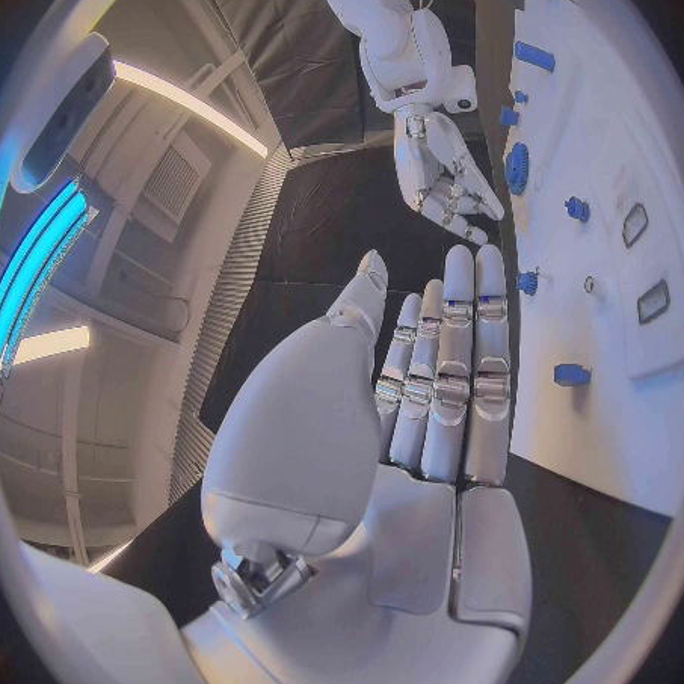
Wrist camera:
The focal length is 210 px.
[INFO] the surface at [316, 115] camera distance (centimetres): 99
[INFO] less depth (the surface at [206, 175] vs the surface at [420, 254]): surface at [420, 254]
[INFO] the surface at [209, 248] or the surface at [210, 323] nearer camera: surface at [210, 323]
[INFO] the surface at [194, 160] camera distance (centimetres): 150
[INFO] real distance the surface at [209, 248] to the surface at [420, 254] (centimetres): 178
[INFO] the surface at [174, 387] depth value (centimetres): 138
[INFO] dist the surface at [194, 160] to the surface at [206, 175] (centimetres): 20
